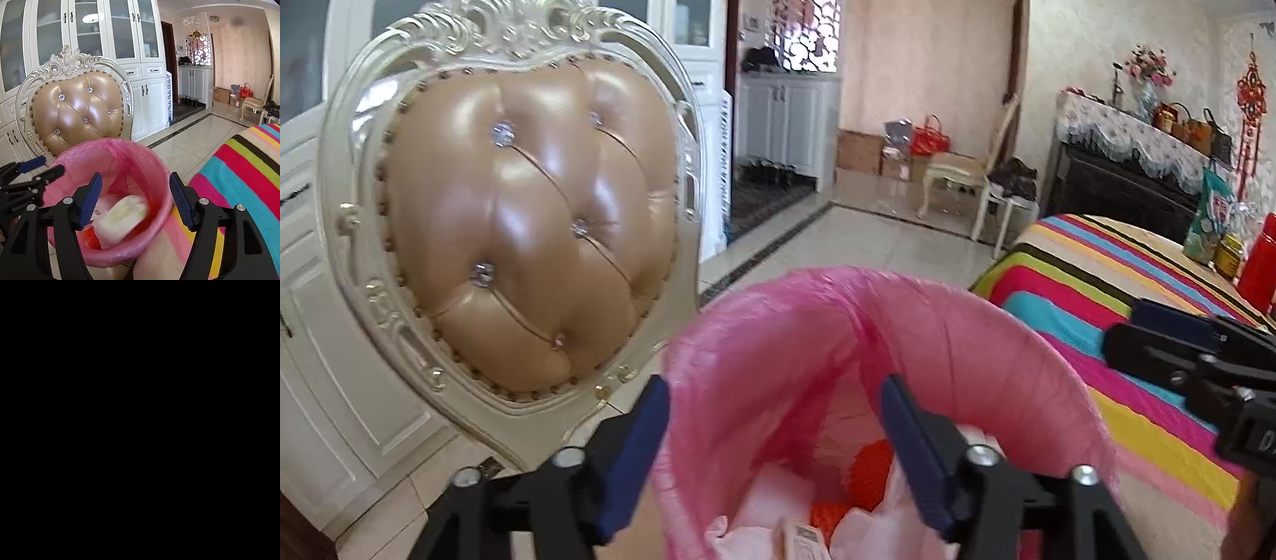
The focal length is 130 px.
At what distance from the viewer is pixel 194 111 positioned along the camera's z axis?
2598mm

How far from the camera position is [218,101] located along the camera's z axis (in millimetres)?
3257

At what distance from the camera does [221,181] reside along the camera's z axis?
0.200 meters

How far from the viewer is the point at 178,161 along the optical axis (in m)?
1.388

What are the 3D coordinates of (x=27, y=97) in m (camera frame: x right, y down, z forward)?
(-0.421, -0.162, 0.345)

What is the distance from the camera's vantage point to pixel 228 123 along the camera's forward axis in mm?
2070

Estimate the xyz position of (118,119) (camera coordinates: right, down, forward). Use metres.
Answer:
(-0.102, -0.096, 0.607)

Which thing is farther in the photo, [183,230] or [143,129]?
[143,129]

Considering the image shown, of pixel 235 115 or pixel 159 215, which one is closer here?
pixel 159 215

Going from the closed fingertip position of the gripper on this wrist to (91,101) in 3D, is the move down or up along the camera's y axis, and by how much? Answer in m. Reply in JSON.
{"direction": "up", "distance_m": 0.195}

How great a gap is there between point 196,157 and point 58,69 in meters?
1.489

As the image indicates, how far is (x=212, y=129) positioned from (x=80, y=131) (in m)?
2.029

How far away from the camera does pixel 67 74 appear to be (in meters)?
0.453

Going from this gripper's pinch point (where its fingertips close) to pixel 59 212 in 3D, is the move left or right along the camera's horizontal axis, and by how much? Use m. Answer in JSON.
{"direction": "left", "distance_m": 0.044}

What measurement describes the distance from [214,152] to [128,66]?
55.87 inches

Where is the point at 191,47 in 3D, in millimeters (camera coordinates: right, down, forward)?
(1298, -2265, 2511)

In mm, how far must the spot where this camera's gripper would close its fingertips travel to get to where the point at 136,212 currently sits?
109

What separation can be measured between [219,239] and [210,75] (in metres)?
3.144

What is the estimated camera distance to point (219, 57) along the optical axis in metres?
2.821

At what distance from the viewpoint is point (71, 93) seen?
0.447 m

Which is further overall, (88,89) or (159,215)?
(88,89)

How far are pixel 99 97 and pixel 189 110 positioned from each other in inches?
99.74

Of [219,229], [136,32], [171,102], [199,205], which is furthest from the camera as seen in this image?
[171,102]

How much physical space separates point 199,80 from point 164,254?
314.2 centimetres

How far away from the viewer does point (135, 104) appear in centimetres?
152.0

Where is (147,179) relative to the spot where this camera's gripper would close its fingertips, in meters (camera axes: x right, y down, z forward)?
(0.019, 0.041, 0.134)

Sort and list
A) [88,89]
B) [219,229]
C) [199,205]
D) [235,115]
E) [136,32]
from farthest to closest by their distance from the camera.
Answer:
[235,115]
[136,32]
[88,89]
[219,229]
[199,205]
